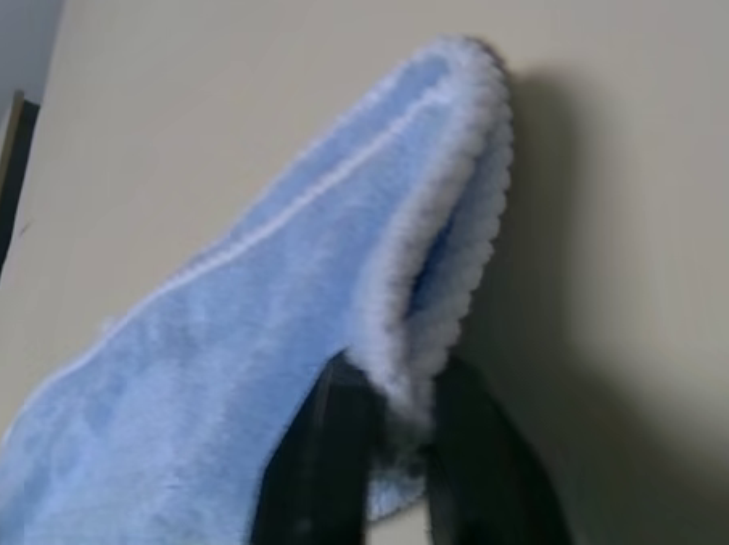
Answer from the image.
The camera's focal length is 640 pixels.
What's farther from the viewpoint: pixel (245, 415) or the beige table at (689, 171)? Pixel (245, 415)
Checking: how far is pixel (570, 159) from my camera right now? 5.7 inches
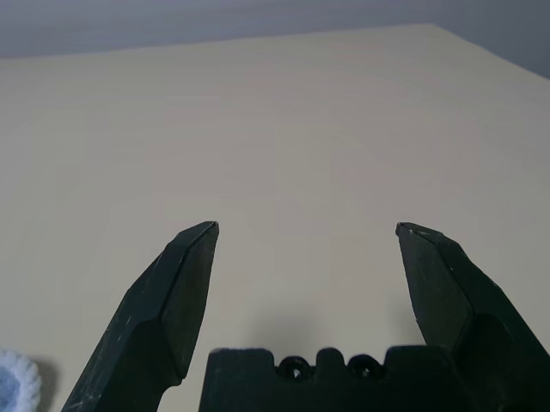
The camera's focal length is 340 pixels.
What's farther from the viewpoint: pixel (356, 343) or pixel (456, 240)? Pixel (456, 240)
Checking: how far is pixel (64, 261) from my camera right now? 8.9 inches
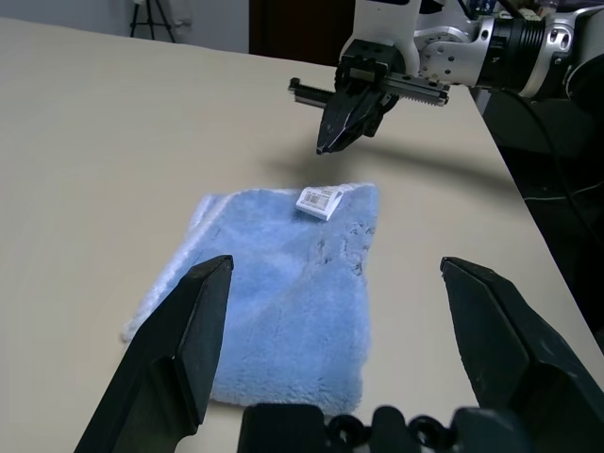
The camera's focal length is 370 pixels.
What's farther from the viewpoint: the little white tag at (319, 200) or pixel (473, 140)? Pixel (473, 140)
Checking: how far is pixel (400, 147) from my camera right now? 17.1 inches
